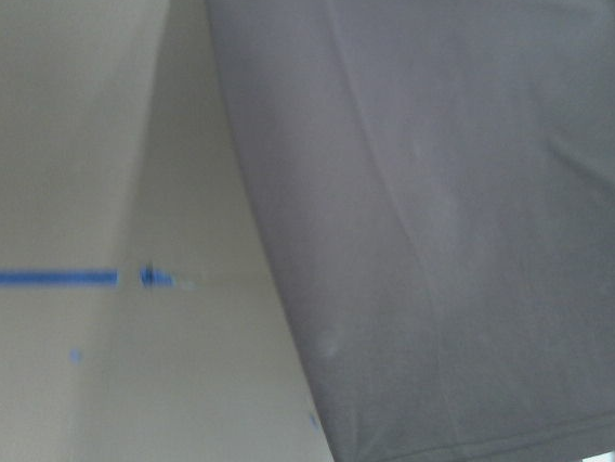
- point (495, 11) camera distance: 0.376 m
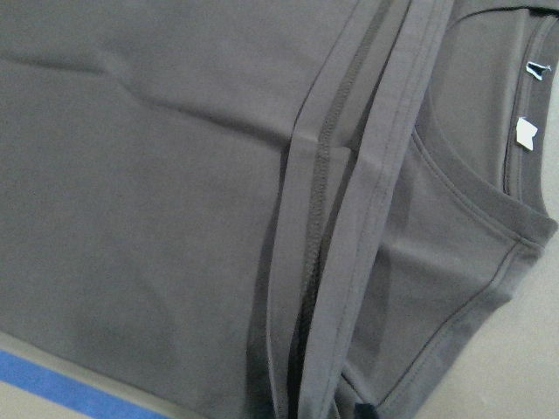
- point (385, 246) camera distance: 0.207 m
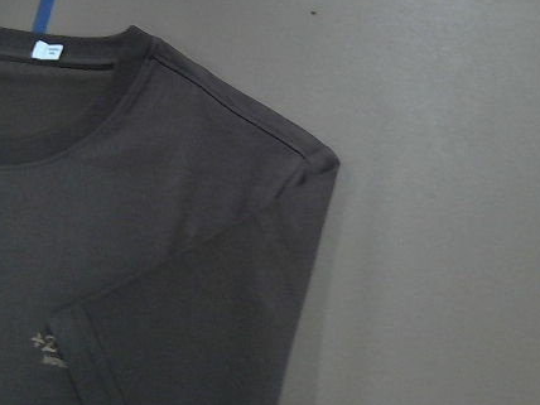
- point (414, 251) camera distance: 0.355 m
